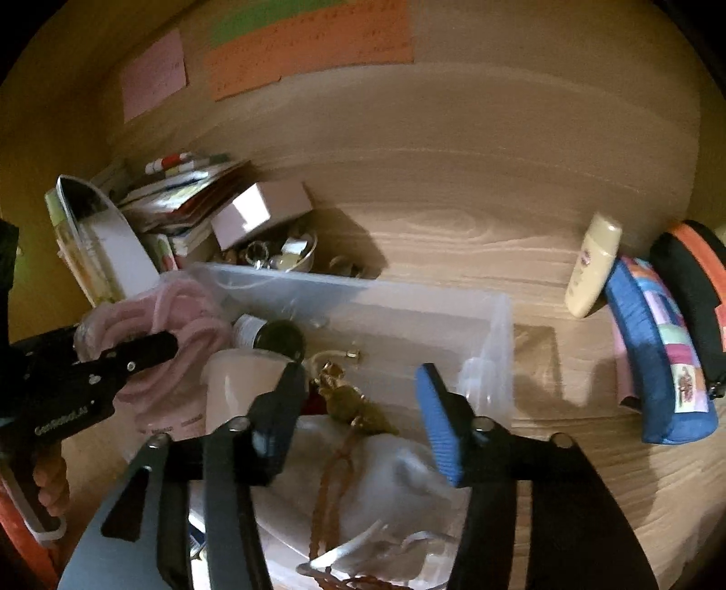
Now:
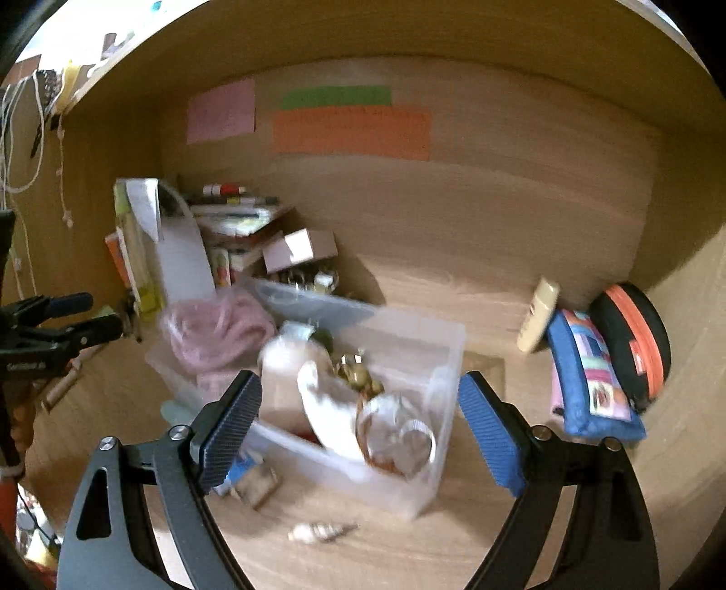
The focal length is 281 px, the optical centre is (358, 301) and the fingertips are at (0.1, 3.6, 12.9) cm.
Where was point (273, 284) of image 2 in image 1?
[227, 266]
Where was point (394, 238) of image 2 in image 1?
[383, 176]
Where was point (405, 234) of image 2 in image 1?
[397, 168]
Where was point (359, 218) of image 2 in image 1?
[332, 156]
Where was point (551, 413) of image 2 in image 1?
[619, 406]
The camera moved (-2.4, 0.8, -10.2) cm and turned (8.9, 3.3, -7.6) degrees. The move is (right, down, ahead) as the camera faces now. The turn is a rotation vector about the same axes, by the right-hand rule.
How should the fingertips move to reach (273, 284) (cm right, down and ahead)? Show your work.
Match in image 1: (227, 266)
Lens distortion: too large to triangulate
Estimated depth ≈ 31.0 cm
Right of the camera ≈ -9.7 cm
Down from the camera ≈ -1.9 cm
Offset = (right, down, depth) - fingertips = (-9.7, -1.9, 31.0) - (0.1, 3.6, 12.9) = (-9.8, -5.5, 18.1) cm
Would closing now pinch that exact spot? no
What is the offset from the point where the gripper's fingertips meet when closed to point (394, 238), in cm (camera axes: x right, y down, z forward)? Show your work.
Match in image 1: (383, 176)
Lens distortion: too large to triangulate
Estimated depth ≈ 35.4 cm
Right of the camera = (x - centre x) · depth / focal length = (394 - 358) · 35.4 / 281 = 4.5 cm
Down from the camera = (y - centre y) · depth / focal length = (238 - 301) · 35.4 / 281 = -7.9 cm
Offset = (right, down, depth) - fingertips = (4.5, -7.9, 35.4) - (0.1, 3.6, 12.9) = (4.4, -11.5, 22.5) cm
Would closing now pinch that exact spot? no
